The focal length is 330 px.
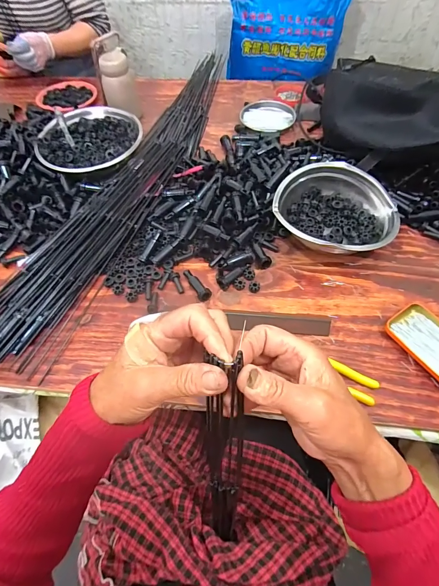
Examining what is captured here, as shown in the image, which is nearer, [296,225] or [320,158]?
[296,225]

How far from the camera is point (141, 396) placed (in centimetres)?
22.7

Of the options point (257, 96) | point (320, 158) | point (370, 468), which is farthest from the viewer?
point (257, 96)

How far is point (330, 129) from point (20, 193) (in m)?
0.64

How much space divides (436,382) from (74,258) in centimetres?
60.1

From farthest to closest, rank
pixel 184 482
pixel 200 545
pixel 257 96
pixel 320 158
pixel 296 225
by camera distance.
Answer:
pixel 257 96
pixel 320 158
pixel 296 225
pixel 184 482
pixel 200 545

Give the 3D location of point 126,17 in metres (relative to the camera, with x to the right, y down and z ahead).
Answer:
(-0.462, -1.367, 1.634)

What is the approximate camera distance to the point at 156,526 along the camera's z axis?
443 mm

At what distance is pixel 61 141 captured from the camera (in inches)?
28.66

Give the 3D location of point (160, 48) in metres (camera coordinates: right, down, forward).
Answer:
(-0.311, -1.282, 1.727)

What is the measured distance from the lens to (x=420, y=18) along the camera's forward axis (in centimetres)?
152.3

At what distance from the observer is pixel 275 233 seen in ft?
2.06

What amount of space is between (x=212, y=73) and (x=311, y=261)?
0.77m

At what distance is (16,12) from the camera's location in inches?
39.32

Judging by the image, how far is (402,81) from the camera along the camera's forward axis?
0.58m

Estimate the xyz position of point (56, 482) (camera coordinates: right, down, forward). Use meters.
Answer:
(-0.135, 0.158, 0.273)

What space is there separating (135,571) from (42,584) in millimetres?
184

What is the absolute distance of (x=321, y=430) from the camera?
0.22 m

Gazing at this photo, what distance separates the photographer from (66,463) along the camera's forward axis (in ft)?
0.89

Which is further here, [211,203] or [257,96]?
[257,96]

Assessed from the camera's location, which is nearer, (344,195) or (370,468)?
(370,468)

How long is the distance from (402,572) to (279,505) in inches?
9.95

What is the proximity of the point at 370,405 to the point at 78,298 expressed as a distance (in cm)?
47.9
